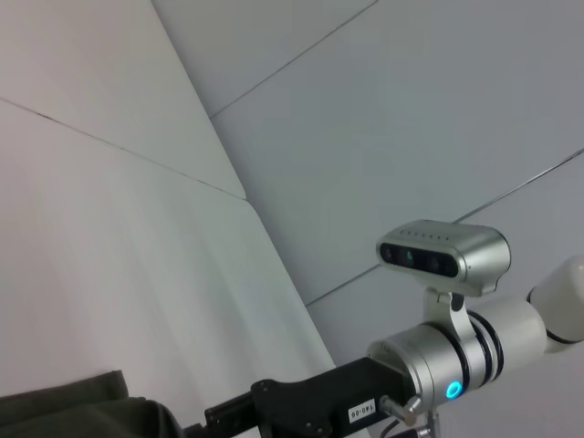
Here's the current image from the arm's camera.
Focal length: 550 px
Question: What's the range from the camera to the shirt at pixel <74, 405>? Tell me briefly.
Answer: Depth: 342mm.

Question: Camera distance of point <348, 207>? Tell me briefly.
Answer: Estimated at 911mm.

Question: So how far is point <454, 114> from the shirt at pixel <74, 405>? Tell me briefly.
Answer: Straight line: 709mm.

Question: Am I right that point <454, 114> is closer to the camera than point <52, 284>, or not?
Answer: no

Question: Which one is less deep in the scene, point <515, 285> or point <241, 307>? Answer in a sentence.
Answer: Point <241, 307> is closest.

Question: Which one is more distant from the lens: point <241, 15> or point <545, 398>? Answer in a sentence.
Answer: Point <241, 15> is more distant.

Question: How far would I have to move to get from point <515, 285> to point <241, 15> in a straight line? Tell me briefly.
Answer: About 653mm apart.

